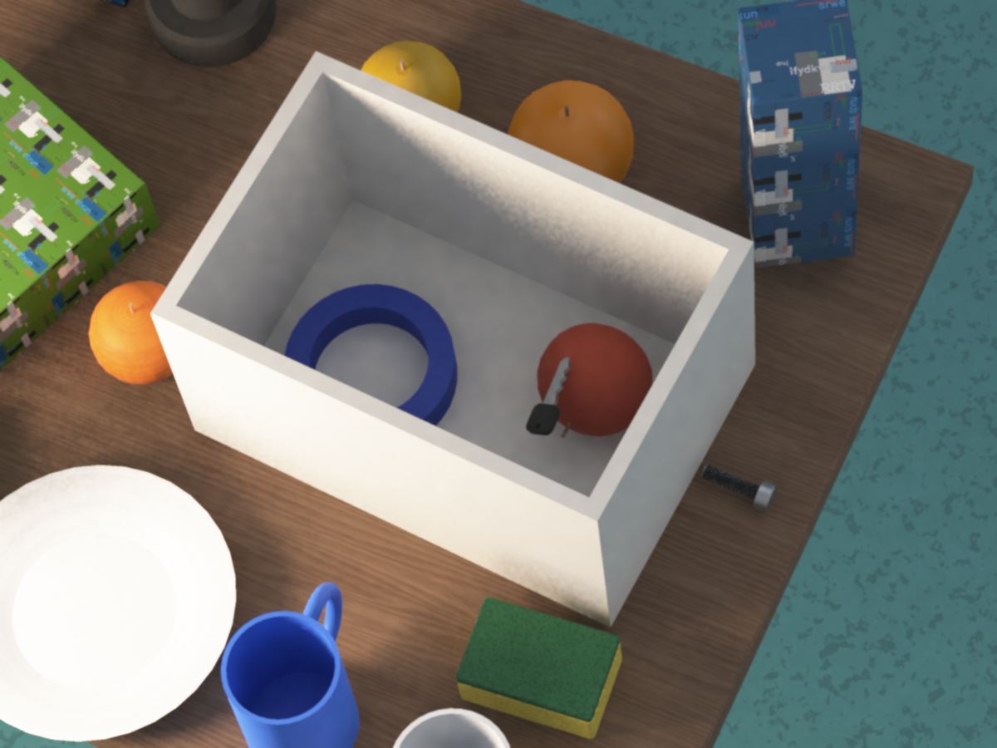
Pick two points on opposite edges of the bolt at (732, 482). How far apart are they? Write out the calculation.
Physical size ≈ 4.8 cm
Endpoints: (703, 471), (773, 499)
Size in the image = √((773 - 703)² + (499 - 471)²) = 75 px
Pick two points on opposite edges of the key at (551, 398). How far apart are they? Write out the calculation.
Physical size ≈ 5.3 cm
Endpoints: (536, 434), (569, 357)
Size in the image = √((569 - 536)² + (434 - 357)²) = 84 px
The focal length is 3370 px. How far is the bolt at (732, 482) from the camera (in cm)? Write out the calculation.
Distance from the camera = focal length · physical size / size in the image = 3370 · 4.8 / 75 = 215.7 cm
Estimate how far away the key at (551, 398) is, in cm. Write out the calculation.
Distance from the camera = focal length · physical size / size in the image = 3370 · 5.3 / 84 = 212.6 cm
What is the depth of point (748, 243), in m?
1.99
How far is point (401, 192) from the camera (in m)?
2.16
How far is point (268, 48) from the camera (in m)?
2.27
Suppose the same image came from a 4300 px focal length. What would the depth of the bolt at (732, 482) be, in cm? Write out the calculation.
Distance from the camera = focal length · physical size / size in the image = 4300 · 4.8 / 75 = 275.2 cm
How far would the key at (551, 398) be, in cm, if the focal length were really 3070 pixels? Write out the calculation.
Distance from the camera = focal length · physical size / size in the image = 3070 · 5.3 / 84 = 193.7 cm
